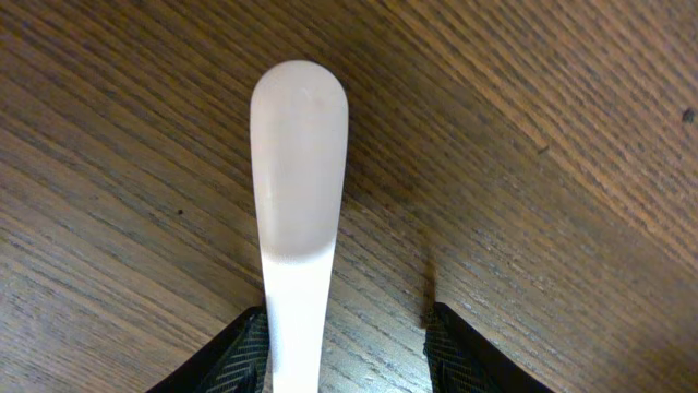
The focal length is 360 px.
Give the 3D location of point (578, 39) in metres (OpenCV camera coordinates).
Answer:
(0.049, -0.034, 0.076)

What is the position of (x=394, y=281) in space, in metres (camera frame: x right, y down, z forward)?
(0.011, 0.021, 0.088)

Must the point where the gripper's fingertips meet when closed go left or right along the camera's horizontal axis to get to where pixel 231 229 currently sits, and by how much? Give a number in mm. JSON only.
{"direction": "left", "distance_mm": 27}

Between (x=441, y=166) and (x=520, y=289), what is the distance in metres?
0.039

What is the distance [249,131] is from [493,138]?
5.5cm

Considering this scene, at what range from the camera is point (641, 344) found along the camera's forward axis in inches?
3.70

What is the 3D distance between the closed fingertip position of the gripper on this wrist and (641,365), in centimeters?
8.1

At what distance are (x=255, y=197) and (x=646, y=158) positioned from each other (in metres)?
0.091

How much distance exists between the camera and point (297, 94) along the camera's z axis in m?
0.073

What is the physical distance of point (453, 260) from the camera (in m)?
0.087

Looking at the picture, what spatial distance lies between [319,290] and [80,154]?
6.2cm

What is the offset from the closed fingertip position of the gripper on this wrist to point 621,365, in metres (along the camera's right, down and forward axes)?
(0.075, 0.012, 0.000)

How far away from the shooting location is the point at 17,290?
86mm

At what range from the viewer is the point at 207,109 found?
0.252 feet

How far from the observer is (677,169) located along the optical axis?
0.271 feet

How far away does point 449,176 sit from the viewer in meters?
0.082

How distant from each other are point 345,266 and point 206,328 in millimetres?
39

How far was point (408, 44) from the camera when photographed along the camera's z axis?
0.075 metres

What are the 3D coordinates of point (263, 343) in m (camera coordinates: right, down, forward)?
(-0.022, 0.037, 0.089)

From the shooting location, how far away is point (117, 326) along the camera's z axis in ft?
0.293

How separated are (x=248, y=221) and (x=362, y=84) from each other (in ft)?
0.133
